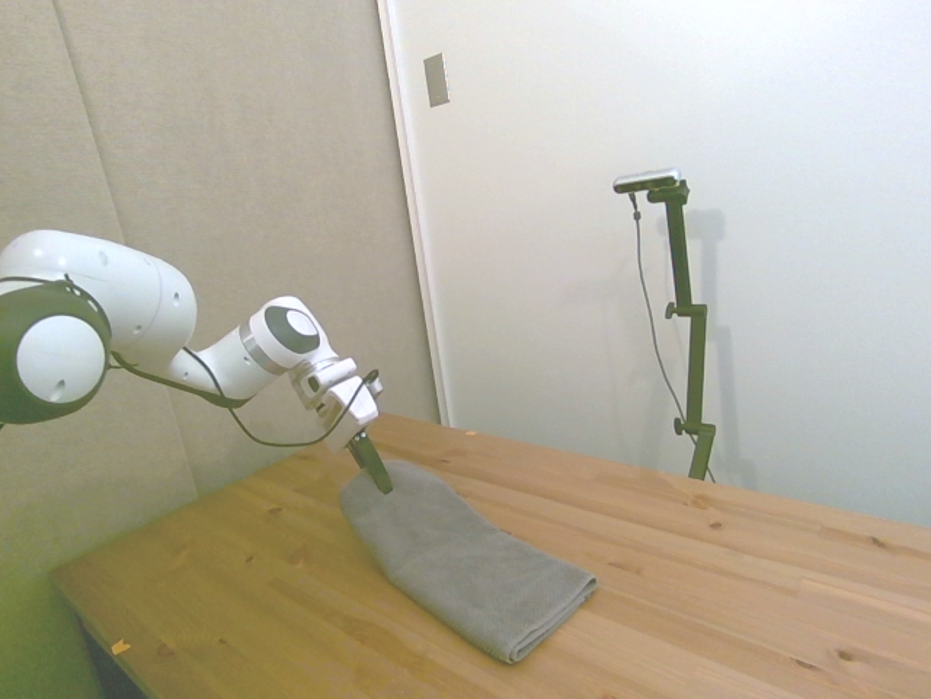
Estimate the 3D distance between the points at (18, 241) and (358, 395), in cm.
43.5
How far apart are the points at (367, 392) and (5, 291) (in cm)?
46.4
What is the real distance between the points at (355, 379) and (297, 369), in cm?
10.6
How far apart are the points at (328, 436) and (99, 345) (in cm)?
51.0
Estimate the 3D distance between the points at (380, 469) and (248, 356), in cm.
26.2
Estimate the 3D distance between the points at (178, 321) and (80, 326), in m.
0.161
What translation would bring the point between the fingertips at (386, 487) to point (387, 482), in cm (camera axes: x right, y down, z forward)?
0.3, -0.8, -0.4
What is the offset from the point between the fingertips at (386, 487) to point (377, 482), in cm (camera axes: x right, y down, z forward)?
-1.2, -0.9, -1.1
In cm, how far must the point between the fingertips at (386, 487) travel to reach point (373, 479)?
2.3
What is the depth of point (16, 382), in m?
0.419
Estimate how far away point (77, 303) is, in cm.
47.1
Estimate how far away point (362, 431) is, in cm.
89.3
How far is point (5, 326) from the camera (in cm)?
41.6
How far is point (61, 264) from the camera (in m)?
0.512
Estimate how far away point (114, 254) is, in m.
0.561
